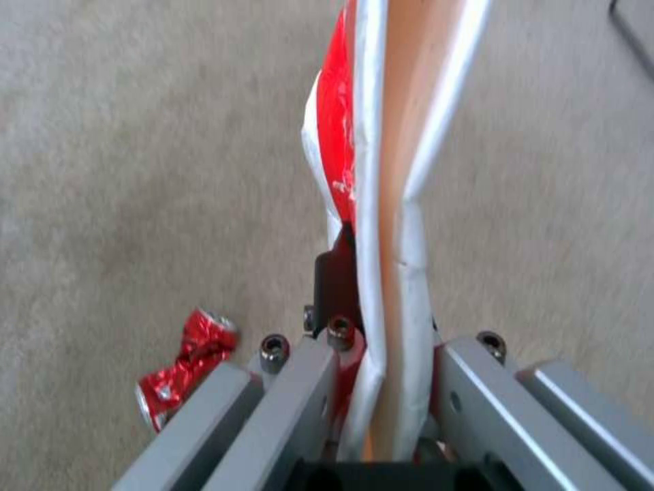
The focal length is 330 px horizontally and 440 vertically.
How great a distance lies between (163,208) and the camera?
0.52 meters

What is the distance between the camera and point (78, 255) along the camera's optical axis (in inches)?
19.92

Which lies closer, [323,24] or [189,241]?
[189,241]

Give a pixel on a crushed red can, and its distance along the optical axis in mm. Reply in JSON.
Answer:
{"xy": [184, 365], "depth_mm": 392}

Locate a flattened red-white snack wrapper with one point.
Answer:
(381, 205)

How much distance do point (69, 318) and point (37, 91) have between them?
1.346ft

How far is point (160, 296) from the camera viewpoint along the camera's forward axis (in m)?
0.47

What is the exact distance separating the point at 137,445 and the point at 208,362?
0.367 ft

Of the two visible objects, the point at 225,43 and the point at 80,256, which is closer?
the point at 80,256

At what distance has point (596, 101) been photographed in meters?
0.51

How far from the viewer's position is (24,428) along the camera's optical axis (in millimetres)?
416

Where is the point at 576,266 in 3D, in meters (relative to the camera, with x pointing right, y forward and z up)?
(0.315, 0.418, -0.018)

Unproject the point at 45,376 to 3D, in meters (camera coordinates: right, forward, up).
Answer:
(-0.372, 0.438, -0.127)

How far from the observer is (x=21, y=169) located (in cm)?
57.7

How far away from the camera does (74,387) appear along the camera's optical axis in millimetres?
430

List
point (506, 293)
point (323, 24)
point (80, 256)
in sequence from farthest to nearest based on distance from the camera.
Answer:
point (323, 24)
point (80, 256)
point (506, 293)

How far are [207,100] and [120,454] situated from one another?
0.43 m

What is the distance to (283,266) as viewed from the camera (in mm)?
461

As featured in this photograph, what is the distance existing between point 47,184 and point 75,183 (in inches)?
2.06
